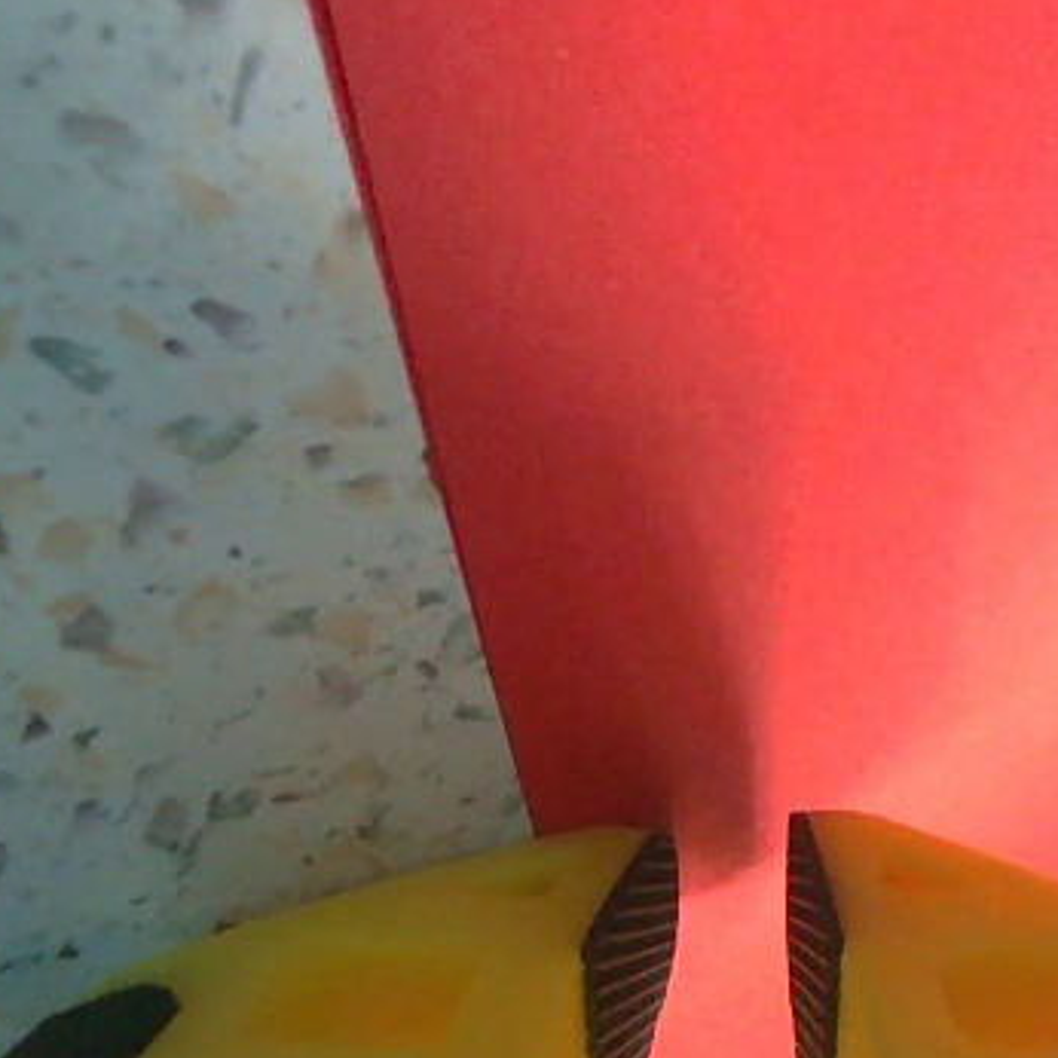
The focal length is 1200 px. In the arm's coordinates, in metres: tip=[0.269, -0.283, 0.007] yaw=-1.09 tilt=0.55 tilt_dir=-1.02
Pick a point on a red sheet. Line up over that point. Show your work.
Red sheet: at (918, 123)
Where the gripper would land: (705, 864)
Gap right in the image ≈ 0.016 m
Gap up in the image ≈ 0.056 m
Image right, in the arm's axes = (cos(yaw), sin(yaw)) = (cos(-1.09), sin(-1.09)) = (0.462, -0.887)
Image up, in the arm's axes = (-sin(yaw), cos(yaw)) = (0.887, 0.462)
Move = gap right × image right + gap up × image up = 0.016 × (0.462, -0.887) + 0.056 × (0.887, 0.462) = (0.057, 0.012) m
Target = tip + move = (0.269, -0.283) + (0.057, 0.012) = (0.326, -0.271) m
Length of the move = √(0.057² + 0.012²) = 0.058 m
Lined up already (within 0.02 m)? 0.058 ≥ 0.02, so no
